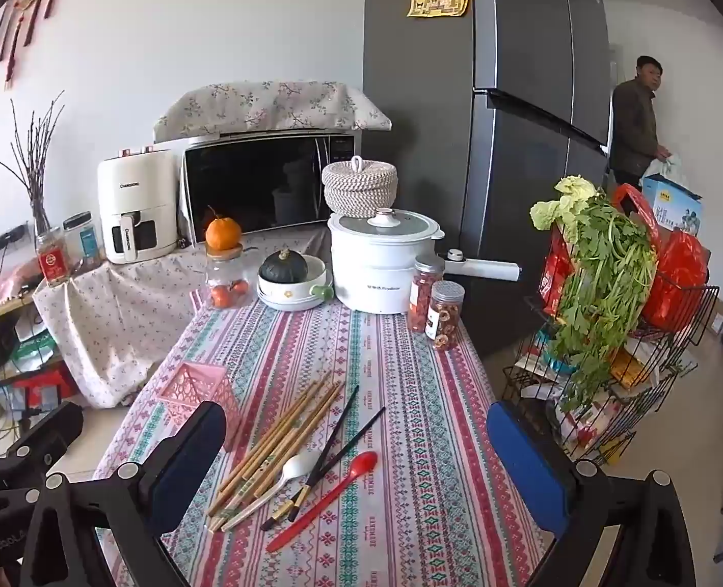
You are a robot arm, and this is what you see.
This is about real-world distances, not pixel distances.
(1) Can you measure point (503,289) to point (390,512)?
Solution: 75.2 centimetres.
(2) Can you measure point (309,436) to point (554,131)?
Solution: 97.7 centimetres.
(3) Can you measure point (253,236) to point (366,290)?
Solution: 38.2 centimetres.
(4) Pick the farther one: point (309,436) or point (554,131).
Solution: Point (554,131).
